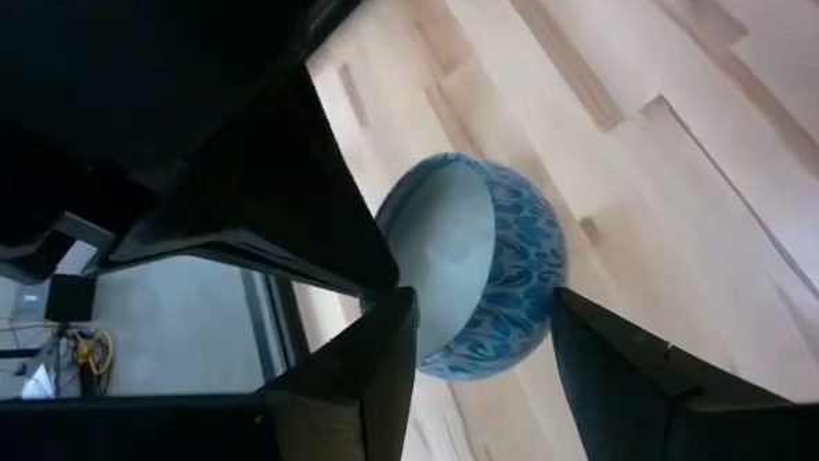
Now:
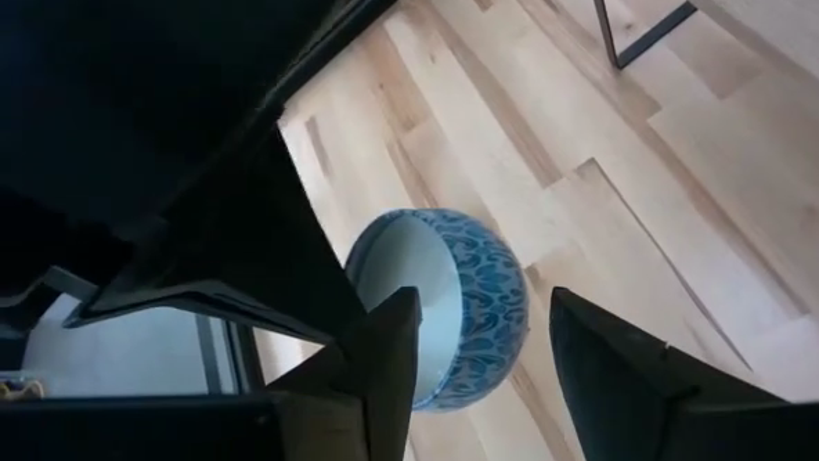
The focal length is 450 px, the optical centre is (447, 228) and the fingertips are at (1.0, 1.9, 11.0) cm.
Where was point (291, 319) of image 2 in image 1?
[321, 270]
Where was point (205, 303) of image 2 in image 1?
[231, 254]
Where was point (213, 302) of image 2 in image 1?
[240, 252]
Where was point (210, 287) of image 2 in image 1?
[237, 236]
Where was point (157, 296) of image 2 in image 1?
[180, 246]
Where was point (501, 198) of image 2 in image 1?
[554, 143]
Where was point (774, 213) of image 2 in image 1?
out of view
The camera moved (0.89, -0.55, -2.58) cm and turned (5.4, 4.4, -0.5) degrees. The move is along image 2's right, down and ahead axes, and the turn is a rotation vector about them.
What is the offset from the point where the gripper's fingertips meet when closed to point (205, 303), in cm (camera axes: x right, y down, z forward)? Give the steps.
Match in image 1: (231, 254)
Lens distortion: small
With the camera's turn undone = (231, 254) rotated by (-5.4, -4.4, 0.5) degrees = (184, 297)
Disparity in x = 184 − 205 = -21 px
Pixels from centre = 184 − 447 = -263 px
Depth = (focal length × move right − pixels from centre × move ahead) / disparity = (450 × 0.89 − (-263) × (-2.58)) / (-21) = (400.5 − 678.54) / (-21) = -278.04 / (-21) = 13.2 cm
Right of the camera = (x − centre x) × depth / focal length = (205 − 447) × 13.2 / 450 = -7.1 cm
Down from the camera = (y − centre y) × depth / focal length = (303 − 228) × 13.2 / 450 = 2.2 cm
Offset = (right, down, depth) − fingertips = (-7.1, 2.2, 13.2) − (1.0, 1.9, 11.0) = (-8.1, 0.3, 2.2) cm
Is that point where the fingertips would close? no
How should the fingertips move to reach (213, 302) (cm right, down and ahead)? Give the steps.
Match in image 1: (240, 252)
Lens distortion: small
With the camera's turn undone = (240, 252) rotated by (-5.4, -4.4, 0.5) degrees = (194, 295)
Disparity in x = 194 − 213 = -19 px
Pixels from centre = 194 − 447 = -253 px
Depth = (focal length × move right − pixels from centre × move ahead) / disparity = (450 × 0.89 − (-253) × (-2.58)) / (-19) = (400.5 − 652.74) / (-19) = -252.24 / (-19) = 13.3 cm
Right of the camera = (x − centre x) × depth / focal length = (213 − 447) × 13.3 / 450 = -6.9 cm
Down from the camera = (y − centre y) × depth / focal length = (302 − 228) × 13.3 / 450 = 2.2 cm
Offset = (right, down, depth) − fingertips = (-6.9, 2.2, 13.3) − (1.0, 1.9, 11.0) = (-7.9, 0.3, 2.3) cm
Is that point where the fingertips would close? no
